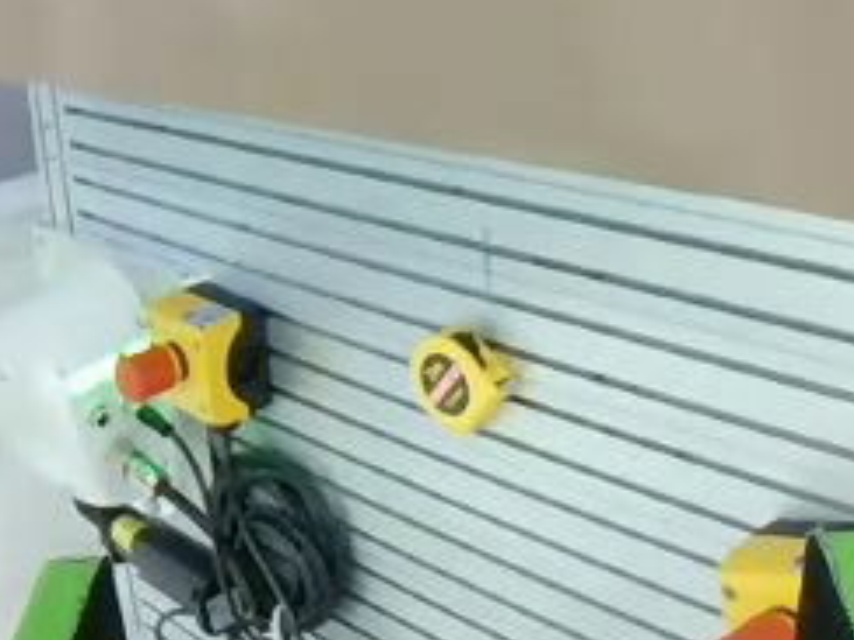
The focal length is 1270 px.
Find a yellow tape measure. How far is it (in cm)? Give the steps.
Location: (460, 379)
Endpoints: (422, 343), (494, 415)
Span in pixels = √((494 − 422)² + (415 − 343)²) = 102 px
True span ≈ 6.1 cm
Distance from the camera = focal length × true span / span in pixels = 1270 × 6.1 / 102 = 76.0 cm
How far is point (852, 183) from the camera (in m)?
0.400
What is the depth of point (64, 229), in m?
1.076
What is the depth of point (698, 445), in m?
0.652
